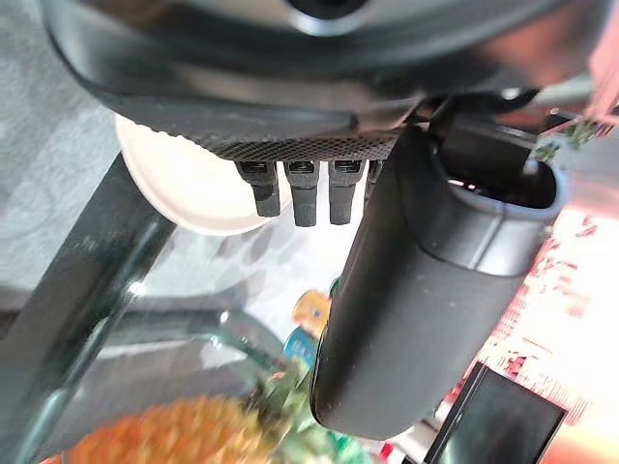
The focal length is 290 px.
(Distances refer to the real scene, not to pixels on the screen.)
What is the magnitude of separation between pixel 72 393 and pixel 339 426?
30.7 cm

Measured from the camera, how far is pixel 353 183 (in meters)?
0.150

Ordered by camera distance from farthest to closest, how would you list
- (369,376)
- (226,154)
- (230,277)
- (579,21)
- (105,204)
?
(230,277), (105,204), (226,154), (369,376), (579,21)

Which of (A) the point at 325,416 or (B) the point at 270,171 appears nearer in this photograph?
(A) the point at 325,416

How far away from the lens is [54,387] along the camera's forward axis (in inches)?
10.00

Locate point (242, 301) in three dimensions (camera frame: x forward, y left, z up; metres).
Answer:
(0.443, 0.121, -0.086)

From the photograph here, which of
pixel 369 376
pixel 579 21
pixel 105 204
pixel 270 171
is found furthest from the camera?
pixel 105 204

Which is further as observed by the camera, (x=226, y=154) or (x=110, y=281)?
(x=110, y=281)

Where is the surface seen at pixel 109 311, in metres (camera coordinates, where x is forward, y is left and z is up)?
(0.263, 0.189, -0.060)

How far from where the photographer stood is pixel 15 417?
238 mm

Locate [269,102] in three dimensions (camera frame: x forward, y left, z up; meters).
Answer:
(0.054, 0.010, 0.026)

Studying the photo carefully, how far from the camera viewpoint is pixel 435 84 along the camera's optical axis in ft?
0.163

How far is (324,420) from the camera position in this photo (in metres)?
0.087

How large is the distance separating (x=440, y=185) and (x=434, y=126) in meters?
0.015

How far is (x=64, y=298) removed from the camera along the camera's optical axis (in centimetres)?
23.3

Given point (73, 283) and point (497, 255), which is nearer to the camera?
point (497, 255)

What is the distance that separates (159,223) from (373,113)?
0.262 m

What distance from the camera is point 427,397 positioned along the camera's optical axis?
7.3 cm

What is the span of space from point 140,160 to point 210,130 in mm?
182

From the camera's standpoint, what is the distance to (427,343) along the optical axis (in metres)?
0.063

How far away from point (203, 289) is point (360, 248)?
14.05 inches

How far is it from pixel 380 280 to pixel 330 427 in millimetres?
55

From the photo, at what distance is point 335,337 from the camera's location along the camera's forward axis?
0.078 meters
